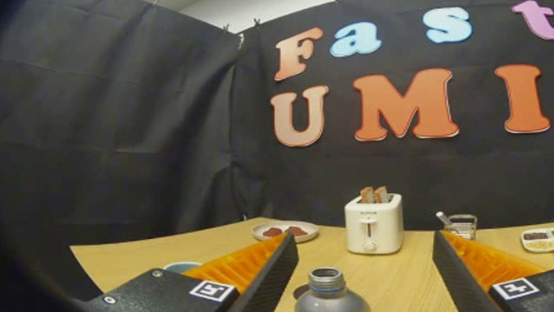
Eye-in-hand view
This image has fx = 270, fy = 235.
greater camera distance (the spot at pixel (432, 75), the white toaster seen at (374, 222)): spot at pixel (432, 75)
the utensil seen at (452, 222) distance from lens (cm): 56.1
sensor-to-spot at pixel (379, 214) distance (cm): 57.6
